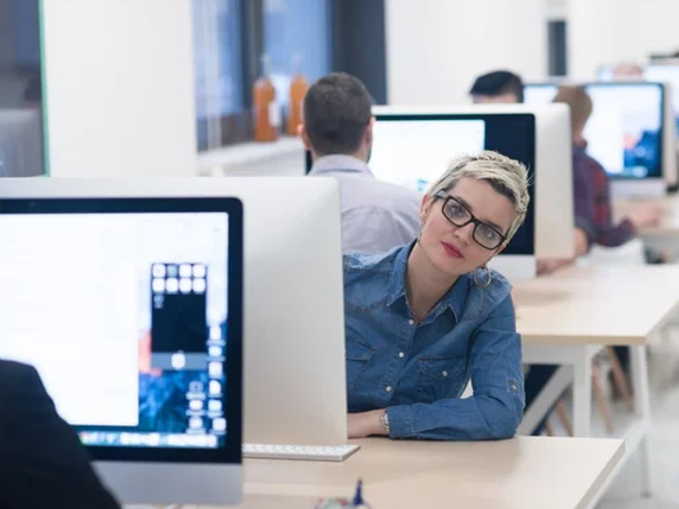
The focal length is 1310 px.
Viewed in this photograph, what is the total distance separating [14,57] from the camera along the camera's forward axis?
3358 mm

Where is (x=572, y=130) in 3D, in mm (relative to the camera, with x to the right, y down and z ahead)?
(798, -425, 4483)

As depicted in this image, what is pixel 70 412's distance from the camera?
1.68 m

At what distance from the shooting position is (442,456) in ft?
6.69

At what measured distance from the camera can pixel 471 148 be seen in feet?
10.8

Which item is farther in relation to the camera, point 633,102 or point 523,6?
point 523,6

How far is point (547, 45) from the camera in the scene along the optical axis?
10.5m

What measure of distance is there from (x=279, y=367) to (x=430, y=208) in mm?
502

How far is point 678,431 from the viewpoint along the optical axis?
15.4ft

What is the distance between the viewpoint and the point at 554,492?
186 cm

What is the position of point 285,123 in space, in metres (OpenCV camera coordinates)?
(-0.26, -0.63, 6.29)

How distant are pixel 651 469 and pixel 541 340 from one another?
4.56 ft

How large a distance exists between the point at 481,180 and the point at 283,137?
4.17m

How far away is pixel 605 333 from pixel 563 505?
127cm

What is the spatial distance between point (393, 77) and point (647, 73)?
1.35 meters

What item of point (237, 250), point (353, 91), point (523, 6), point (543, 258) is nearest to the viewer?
point (237, 250)

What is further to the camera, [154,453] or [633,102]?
[633,102]

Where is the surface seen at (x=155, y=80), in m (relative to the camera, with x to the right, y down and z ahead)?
(-0.55, -0.52, 3.95)

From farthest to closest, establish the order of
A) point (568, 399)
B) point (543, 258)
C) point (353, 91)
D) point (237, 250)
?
point (568, 399) → point (543, 258) → point (353, 91) → point (237, 250)

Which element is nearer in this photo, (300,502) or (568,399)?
(300,502)

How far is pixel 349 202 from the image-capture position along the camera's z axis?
302 cm

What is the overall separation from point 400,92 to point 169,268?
18.6 ft

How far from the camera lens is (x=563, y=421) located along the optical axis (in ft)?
13.6
